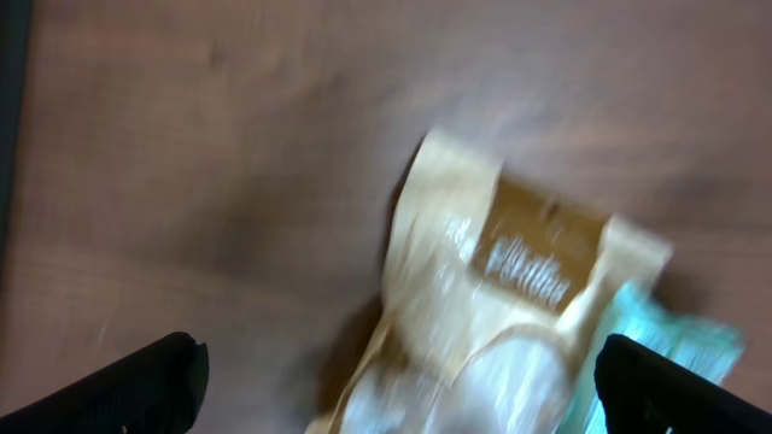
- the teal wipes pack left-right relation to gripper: right
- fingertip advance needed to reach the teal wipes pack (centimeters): 7.5
